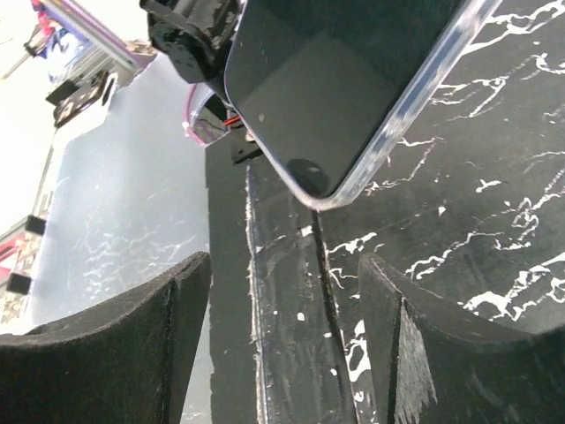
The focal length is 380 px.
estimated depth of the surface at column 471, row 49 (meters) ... 0.313
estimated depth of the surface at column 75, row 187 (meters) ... 0.664
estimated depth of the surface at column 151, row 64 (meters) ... 0.696
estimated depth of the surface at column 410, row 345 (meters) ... 0.078
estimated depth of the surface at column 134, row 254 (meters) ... 0.474
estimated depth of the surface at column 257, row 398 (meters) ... 0.293
